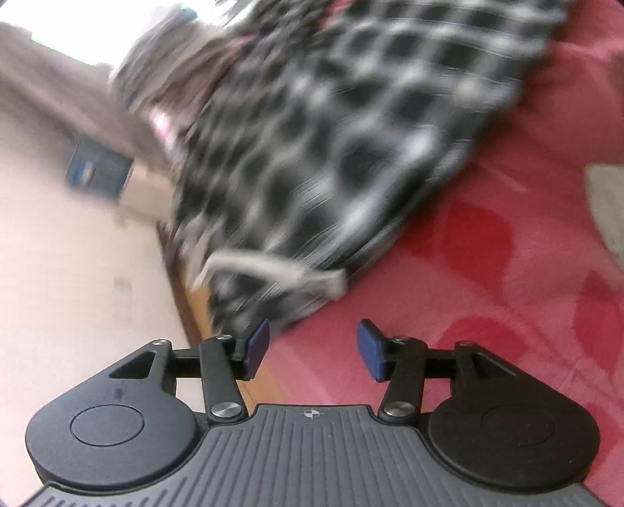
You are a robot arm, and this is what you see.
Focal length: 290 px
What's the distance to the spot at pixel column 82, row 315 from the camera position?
Approx. 78.0 centimetres
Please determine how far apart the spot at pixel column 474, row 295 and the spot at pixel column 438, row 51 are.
Approx. 19.5 centimetres
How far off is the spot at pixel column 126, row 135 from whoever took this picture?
Approx. 141.8 centimetres
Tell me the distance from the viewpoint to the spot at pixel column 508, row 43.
Approx. 14.1 centimetres
